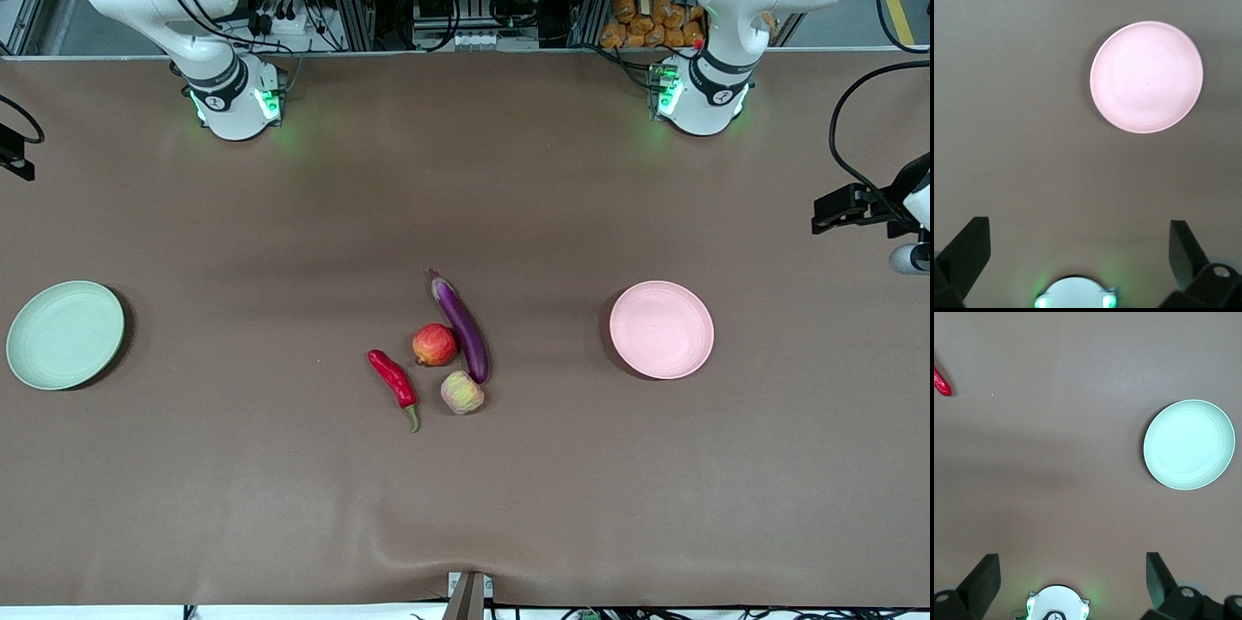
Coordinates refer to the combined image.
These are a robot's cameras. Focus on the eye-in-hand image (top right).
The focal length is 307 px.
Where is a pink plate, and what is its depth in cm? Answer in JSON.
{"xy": [1146, 77], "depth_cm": 55.6}
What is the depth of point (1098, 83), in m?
0.546
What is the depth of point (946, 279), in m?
0.103
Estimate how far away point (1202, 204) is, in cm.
65.5
